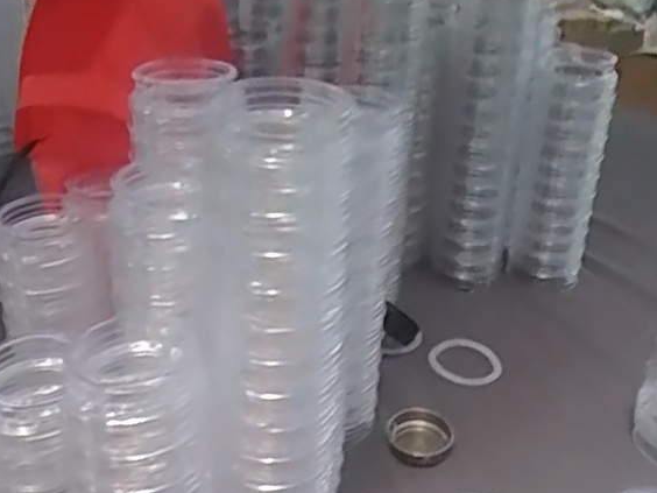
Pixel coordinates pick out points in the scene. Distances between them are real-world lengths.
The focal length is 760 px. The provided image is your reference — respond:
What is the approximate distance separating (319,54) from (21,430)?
17.01 inches

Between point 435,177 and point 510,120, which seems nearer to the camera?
point 510,120

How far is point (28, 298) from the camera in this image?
0.48 metres

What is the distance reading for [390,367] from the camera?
2.071 feet

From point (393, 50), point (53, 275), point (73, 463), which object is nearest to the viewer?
point (73, 463)

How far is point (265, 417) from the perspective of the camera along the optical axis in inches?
14.35

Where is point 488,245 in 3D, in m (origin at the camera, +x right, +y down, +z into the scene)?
(0.154, -0.001, 0.740)

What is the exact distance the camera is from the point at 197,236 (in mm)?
373

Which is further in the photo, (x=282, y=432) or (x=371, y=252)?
(x=371, y=252)

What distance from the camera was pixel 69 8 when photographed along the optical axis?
0.52 metres

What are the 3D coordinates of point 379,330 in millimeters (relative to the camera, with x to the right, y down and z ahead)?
(35, 58, 528)

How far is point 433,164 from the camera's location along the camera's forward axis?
0.77m

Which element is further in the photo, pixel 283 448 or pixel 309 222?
pixel 283 448

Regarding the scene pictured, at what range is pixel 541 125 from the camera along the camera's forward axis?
750 millimetres

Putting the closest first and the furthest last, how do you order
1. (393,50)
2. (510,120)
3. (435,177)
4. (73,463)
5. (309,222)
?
1. (309,222)
2. (73,463)
3. (393,50)
4. (510,120)
5. (435,177)

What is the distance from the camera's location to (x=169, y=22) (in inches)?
21.15

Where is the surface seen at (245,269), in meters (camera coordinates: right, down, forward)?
(-0.039, 0.011, 0.350)

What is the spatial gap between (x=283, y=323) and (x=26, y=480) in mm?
172

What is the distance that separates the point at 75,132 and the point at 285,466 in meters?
0.28

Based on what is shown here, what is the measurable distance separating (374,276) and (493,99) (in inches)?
10.33

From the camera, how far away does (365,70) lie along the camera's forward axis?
1.991 feet

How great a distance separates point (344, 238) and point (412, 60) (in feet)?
1.05

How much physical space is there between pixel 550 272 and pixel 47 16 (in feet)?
1.72
